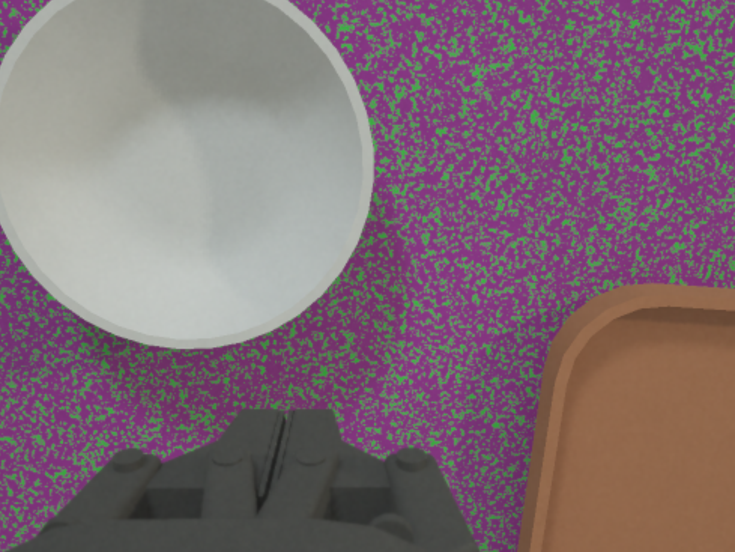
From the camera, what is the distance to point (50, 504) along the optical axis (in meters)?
0.244

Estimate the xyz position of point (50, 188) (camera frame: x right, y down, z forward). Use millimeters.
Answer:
(-93, -26, 202)

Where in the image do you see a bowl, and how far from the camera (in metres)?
(178, 155), 0.210 metres

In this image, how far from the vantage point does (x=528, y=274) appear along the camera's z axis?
0.227m

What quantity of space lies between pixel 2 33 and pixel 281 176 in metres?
0.092

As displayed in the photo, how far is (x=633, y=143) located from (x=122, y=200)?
16.0 centimetres

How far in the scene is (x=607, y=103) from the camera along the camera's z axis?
213 millimetres

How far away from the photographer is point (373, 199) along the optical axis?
21.9 cm

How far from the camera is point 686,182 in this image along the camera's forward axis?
0.221 meters

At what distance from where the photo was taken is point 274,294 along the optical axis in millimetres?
208

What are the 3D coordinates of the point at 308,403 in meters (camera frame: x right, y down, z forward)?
(-0.020, 0.043, 0.237)

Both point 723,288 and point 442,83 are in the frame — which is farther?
point 723,288

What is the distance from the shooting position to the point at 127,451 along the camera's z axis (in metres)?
0.106

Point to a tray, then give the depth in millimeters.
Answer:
(692,451), 243 millimeters

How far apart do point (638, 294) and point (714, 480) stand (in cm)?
8.0

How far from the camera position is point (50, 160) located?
0.201m
